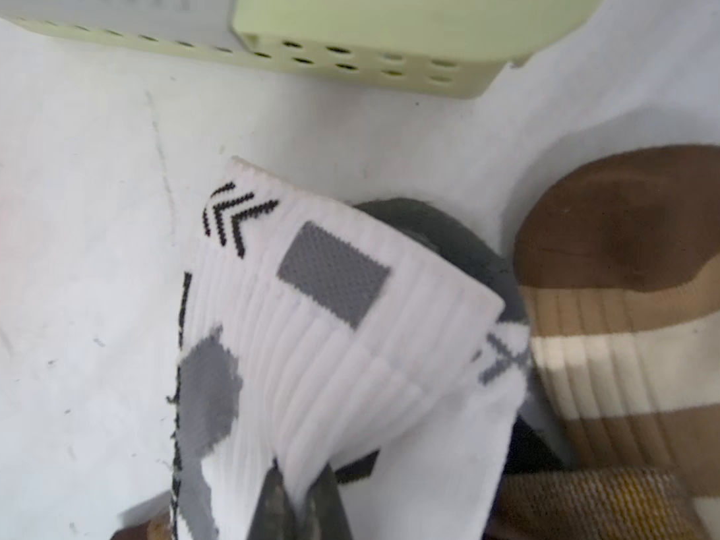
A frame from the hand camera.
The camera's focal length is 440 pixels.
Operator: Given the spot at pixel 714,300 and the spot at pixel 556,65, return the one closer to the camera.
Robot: spot at pixel 714,300
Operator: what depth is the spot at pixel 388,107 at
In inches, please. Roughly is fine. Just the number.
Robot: 6
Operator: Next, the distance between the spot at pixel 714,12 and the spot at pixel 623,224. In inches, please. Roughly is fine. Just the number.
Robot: 3
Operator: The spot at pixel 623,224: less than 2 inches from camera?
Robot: No
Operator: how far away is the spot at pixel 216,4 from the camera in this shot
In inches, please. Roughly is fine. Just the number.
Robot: 3
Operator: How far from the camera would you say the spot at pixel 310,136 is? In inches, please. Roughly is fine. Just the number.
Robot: 7
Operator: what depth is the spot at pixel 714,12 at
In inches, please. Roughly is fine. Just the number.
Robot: 6
